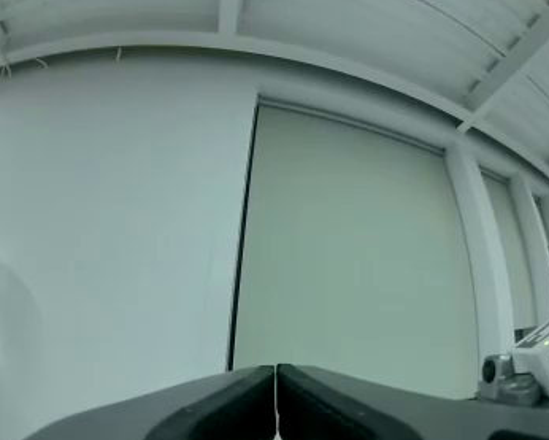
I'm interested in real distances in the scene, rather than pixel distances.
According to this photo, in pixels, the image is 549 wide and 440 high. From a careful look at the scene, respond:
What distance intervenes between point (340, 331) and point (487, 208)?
1.404 meters

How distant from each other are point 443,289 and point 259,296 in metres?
1.065

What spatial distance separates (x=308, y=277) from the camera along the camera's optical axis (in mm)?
1051

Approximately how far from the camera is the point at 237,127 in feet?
3.867

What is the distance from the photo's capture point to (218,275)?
0.844 m

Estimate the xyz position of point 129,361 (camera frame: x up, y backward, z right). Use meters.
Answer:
(-0.470, -0.656, -0.505)

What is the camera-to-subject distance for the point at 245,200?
116.3 cm

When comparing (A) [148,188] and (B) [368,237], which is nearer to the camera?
(A) [148,188]

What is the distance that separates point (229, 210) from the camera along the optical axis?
969 mm

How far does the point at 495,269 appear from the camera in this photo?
3.779ft

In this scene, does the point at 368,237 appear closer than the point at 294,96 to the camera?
Yes

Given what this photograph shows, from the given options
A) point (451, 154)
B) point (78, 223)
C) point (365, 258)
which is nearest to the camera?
point (78, 223)

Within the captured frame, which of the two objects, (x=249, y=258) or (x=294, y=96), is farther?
(x=294, y=96)

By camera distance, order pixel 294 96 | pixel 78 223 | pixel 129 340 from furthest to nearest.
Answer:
pixel 294 96 → pixel 78 223 → pixel 129 340

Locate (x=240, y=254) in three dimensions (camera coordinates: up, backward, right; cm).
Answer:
(-15.3, -103.8, -15.1)

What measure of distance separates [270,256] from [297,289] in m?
0.192

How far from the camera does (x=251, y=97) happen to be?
1.301 meters

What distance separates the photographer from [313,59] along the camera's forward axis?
1.342m

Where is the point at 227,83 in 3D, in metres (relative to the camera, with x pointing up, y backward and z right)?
(0.807, -1.328, -0.270)

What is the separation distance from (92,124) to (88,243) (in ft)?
2.220

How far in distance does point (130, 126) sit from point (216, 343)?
109.8cm

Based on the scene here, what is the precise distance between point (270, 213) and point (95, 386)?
40.09 inches

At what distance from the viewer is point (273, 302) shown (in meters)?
0.972
